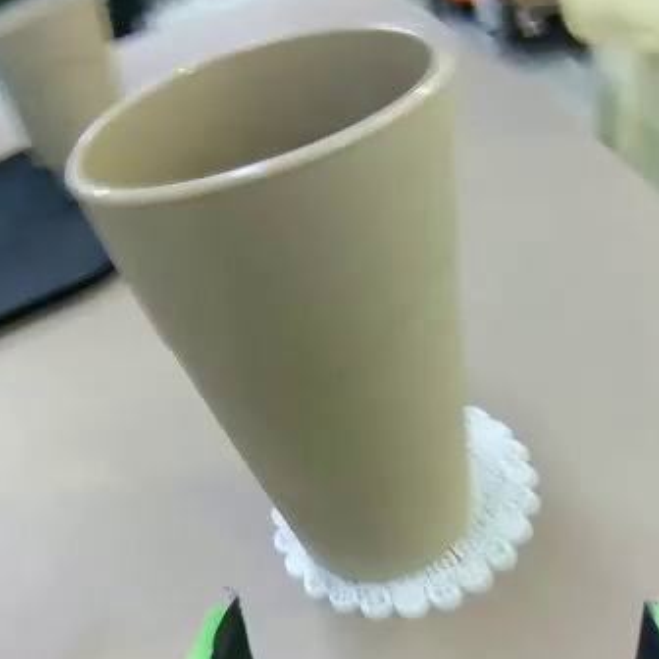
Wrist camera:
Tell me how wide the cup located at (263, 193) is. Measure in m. 0.074m
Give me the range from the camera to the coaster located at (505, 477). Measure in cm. 25.9cm
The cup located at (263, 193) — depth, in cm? 11.6cm
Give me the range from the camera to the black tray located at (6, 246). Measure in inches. 18.4in
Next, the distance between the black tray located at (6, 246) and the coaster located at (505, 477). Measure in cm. 43.7cm
